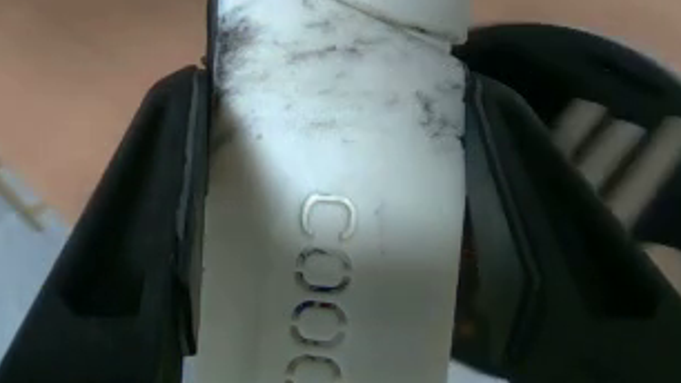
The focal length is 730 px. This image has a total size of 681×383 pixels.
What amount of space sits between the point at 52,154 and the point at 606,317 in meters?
0.50

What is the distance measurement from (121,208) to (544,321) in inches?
2.17

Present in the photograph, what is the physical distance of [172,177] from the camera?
10.0 cm

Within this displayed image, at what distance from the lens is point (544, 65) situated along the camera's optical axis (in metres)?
0.29

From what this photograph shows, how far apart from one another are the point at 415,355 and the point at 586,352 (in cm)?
5.2

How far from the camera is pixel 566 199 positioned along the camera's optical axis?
0.339 feet

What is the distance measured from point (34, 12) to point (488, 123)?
0.58m

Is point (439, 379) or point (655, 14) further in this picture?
point (655, 14)

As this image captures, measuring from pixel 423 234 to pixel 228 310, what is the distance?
0.118ft

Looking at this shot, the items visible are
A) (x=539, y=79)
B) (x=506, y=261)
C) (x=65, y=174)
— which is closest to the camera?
(x=506, y=261)

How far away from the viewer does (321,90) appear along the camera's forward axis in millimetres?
124

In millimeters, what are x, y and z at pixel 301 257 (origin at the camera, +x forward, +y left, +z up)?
(124, 7, -11)

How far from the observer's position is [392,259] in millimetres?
127

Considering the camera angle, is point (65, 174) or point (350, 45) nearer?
point (350, 45)

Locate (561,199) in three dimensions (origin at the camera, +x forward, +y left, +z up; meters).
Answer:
(0.104, -0.030, -0.001)

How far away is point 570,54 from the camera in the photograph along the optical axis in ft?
0.94

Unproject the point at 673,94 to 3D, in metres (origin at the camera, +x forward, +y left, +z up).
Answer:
(0.275, -0.122, 0.036)

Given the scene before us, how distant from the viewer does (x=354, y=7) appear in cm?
12.6

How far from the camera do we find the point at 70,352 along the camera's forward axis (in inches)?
2.95

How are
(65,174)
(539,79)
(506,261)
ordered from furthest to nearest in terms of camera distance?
(65,174)
(539,79)
(506,261)

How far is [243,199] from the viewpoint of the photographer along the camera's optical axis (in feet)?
0.40

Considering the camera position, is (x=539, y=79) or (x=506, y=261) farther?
(x=539, y=79)
